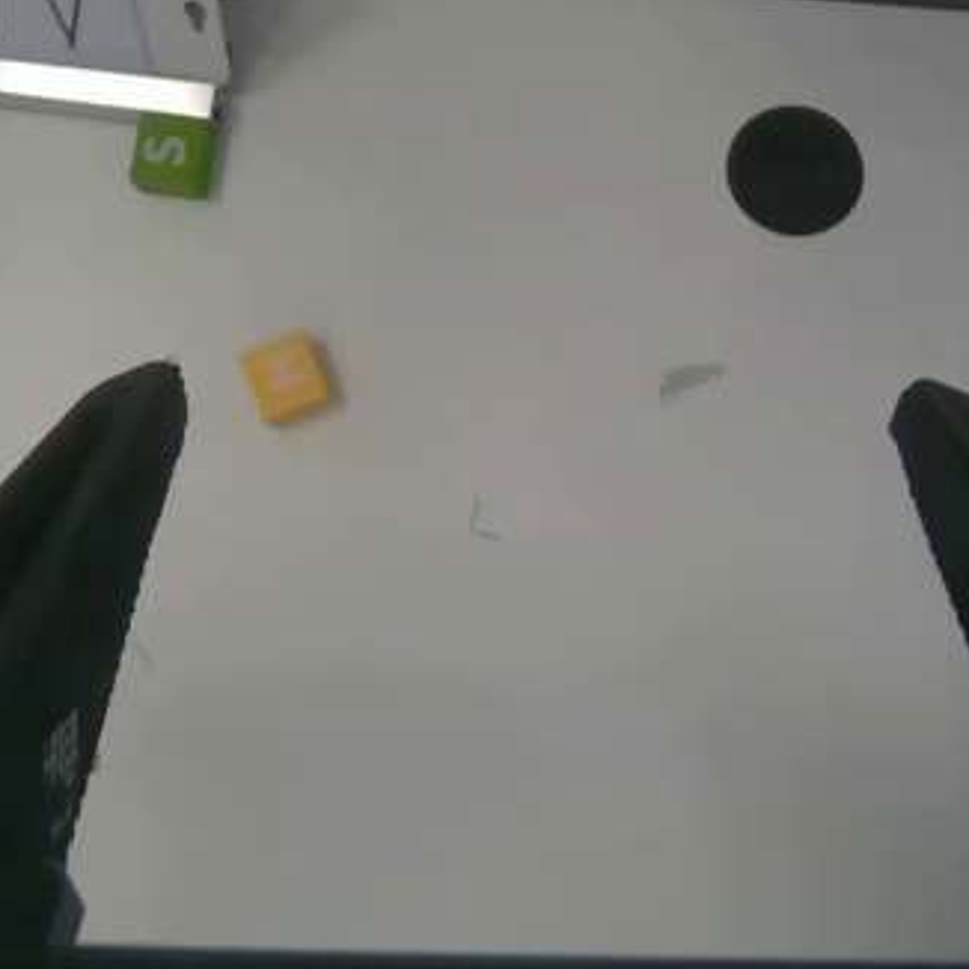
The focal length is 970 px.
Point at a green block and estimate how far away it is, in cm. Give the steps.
Pixel: (176, 150)
Edges: (134, 151), (214, 161)
Size in pixels = sqrt((214 - 134)**2 + (161 - 151)**2) = 81 px
Physical size ~ 3.4 cm
Depth = focal length * physical size / size in pixels = 970 * 3.4 / 81 = 40.7 cm
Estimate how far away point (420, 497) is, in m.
0.401
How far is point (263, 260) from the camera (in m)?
0.415
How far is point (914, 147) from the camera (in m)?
0.418
